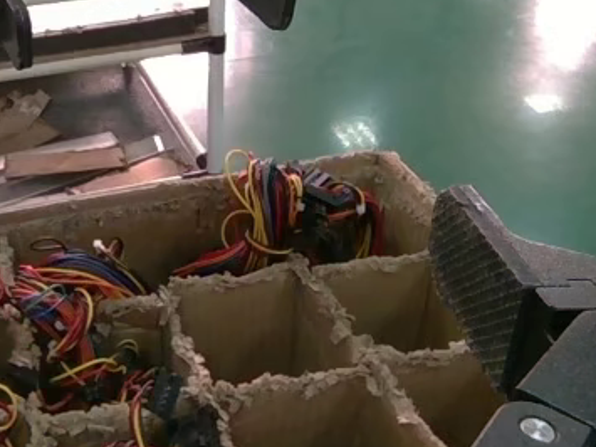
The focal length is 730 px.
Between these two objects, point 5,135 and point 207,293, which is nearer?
point 207,293

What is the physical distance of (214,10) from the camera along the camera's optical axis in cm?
116.4

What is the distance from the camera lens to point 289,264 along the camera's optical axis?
48.8cm

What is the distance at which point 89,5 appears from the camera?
116.3 centimetres

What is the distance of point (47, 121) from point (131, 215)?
4.018 feet

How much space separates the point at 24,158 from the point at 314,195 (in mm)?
1157

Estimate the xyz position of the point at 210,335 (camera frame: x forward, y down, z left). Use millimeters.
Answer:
(484, 73, 58)

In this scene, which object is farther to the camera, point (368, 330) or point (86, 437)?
point (368, 330)

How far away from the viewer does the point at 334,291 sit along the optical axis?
0.493 meters

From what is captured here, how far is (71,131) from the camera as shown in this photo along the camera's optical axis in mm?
1588

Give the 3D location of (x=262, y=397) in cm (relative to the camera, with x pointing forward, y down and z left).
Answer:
(40.3, 9.2, 2.1)

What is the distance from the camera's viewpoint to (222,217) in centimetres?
53.1

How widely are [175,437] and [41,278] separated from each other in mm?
129

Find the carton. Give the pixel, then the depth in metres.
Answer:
(338, 431), 0.435 metres

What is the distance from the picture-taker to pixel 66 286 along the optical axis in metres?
0.427

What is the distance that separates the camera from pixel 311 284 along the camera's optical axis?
47.6cm

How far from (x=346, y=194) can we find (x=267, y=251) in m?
0.065

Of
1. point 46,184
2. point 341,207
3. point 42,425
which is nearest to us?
point 42,425
